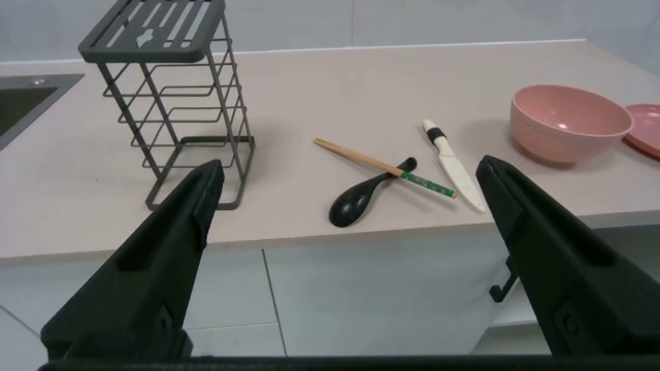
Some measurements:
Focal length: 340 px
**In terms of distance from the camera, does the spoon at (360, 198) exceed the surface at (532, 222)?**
yes

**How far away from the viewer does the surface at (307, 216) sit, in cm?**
Measured from the camera, the surface at (307, 216) is 41.5 cm away.

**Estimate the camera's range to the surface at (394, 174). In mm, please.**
The camera sees the surface at (394, 174) at a depth of 442 mm.

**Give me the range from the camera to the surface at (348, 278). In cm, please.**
The surface at (348, 278) appears at a camera distance of 47.5 cm.

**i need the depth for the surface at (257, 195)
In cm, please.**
Measured from the camera, the surface at (257, 195) is 44.6 cm away.

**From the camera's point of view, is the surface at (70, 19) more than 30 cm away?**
yes

